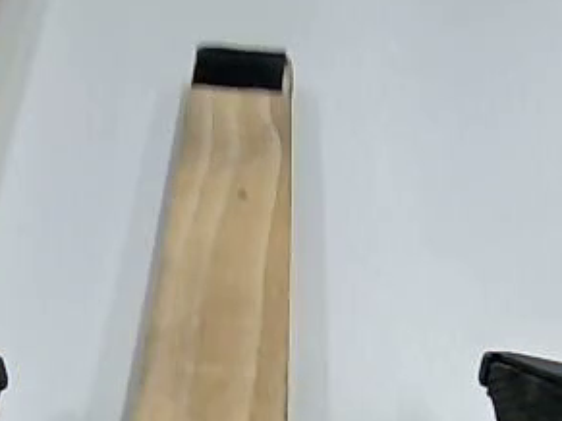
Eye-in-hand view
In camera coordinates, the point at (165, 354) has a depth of 10.3 cm.
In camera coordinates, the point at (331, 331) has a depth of 12.2 cm.
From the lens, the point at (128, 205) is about 13.9 cm away.
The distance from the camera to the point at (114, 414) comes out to 10.5 cm.
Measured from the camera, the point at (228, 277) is 11.6 cm away.
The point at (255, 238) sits 12.3 cm from the camera.
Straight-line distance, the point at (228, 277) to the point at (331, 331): 2.5 cm.
